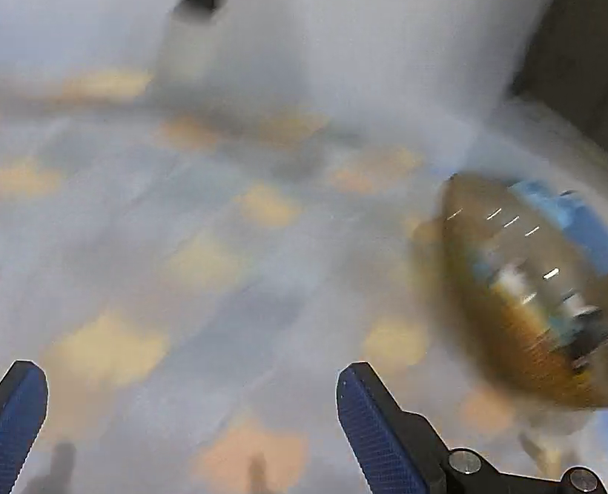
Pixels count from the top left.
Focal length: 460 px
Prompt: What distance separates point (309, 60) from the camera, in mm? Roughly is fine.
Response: 459

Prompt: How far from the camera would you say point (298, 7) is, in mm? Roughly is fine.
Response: 415

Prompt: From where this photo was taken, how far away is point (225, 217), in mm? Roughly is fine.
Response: 322

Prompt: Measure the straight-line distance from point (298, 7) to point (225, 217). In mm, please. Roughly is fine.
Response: 243

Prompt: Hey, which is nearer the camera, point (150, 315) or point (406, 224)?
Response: point (150, 315)

